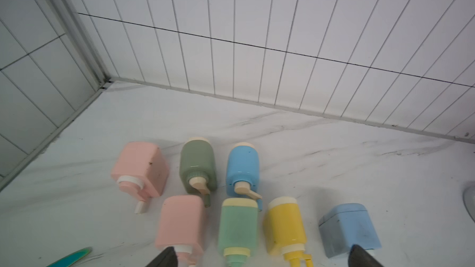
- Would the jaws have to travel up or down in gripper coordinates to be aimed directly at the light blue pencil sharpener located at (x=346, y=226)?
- In the end effector's frame, pointing straight at the light blue pencil sharpener located at (x=346, y=226) requires the gripper to move down.
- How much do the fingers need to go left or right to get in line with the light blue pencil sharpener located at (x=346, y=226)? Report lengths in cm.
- 13.0 centimeters right to line up with the light blue pencil sharpener located at (x=346, y=226).
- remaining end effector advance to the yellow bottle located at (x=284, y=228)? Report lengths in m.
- Approx. 0.111 meters.
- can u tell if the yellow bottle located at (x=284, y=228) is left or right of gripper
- Looks like right.
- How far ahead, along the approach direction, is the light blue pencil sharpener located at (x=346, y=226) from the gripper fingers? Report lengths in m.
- Roughly 0.122 meters ahead of the tips.
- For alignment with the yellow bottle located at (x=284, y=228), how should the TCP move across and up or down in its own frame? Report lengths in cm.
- Aligning the claw with the yellow bottle located at (x=284, y=228) in the gripper's own frame takes 3.9 centimeters right and 10.9 centimeters down.
